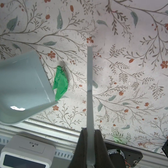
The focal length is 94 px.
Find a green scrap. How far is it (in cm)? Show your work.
Location: (60, 83)
Opposite edges: (57, 100), (63, 71)
Size in pixels = √((63 − 57)² + (100 − 71)²) = 30 px
Real size ≈ 7.1 cm
Distance = focal length × real size ÷ size in pixels = 94 × 7.1 ÷ 30 = 22.2 cm
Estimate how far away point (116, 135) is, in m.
0.299
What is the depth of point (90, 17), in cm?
18.4
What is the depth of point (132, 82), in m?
0.234
